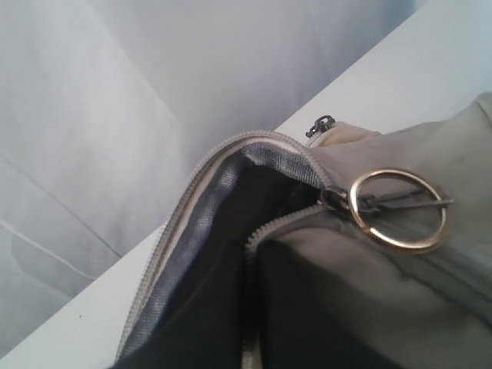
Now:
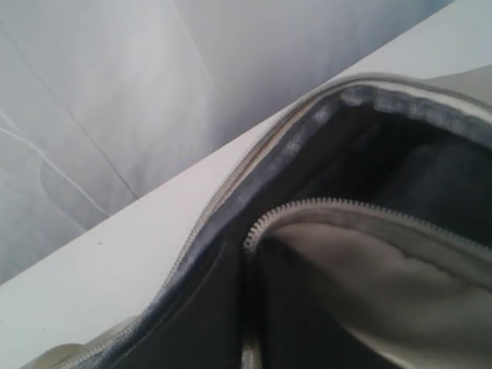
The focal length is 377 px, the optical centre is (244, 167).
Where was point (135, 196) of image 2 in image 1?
[118, 254]
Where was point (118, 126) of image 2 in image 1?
[88, 186]
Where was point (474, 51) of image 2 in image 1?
[442, 58]
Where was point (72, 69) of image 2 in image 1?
[30, 137]
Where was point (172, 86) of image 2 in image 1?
[140, 138]
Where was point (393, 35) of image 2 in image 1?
[360, 53]
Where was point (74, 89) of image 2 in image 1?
[36, 157]
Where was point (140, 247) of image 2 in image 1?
[123, 315]
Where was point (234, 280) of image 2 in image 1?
on the gripper
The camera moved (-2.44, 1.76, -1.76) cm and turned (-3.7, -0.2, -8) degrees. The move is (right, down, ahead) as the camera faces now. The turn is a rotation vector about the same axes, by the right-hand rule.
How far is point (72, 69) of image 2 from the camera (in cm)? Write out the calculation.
Same point in image 1: (30, 137)
Lens distortion: small
Without the rotation = (30, 137) rotated by (3.7, 0.2, 8) degrees = (38, 83)
Disparity in x = 38 − 72 = -34 px
Pixels from centre = 38 − 244 = -206 px
Depth = (focal length × move right − pixels from centre × move ahead) ÷ disparity = (377 × (-2.44) − (-206) × (-1.76)) ÷ (-34) = (-919.88 − 362.56) ÷ (-34) = -1282.44 ÷ (-34) = 37.7 cm
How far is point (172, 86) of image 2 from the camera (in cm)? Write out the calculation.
Same point in image 1: (140, 138)
Lens distortion: small
Without the rotation = (140, 138) rotated by (3.7, 0.2, 8) degrees = (147, 99)
Disparity in x = 147 − 172 = -25 px
Pixels from centre = 147 − 244 = -97 px
Depth = (focal length × move right − pixels from centre × move ahead) ÷ disparity = (377 × (-2.44) − (-97) × (-1.76)) ÷ (-25) = (-919.88 − 170.72) ÷ (-25) = -1090.6 ÷ (-25) = 43.6 cm
